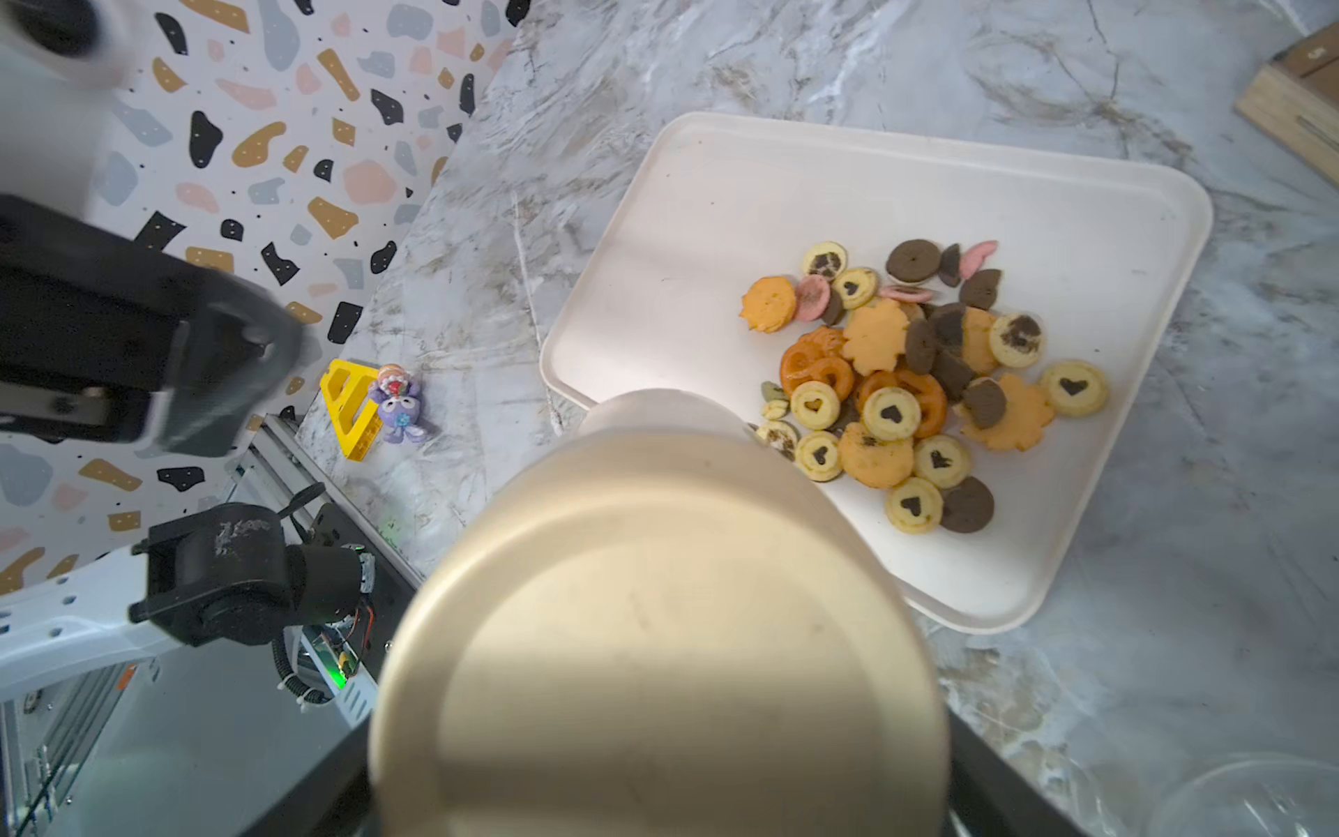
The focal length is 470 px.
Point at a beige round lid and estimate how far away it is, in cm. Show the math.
Position in the image: (657, 664)
Edge pixels: (396, 634), (917, 634)
Span in pixels = 917 - 396 = 521 px
Real span ≈ 6.9 cm
Distance = focal length × real span / span in pixels = 470 × 6.9 / 521 = 6.2 cm
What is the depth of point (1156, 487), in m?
0.233
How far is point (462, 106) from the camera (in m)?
0.674
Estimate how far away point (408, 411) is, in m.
0.463
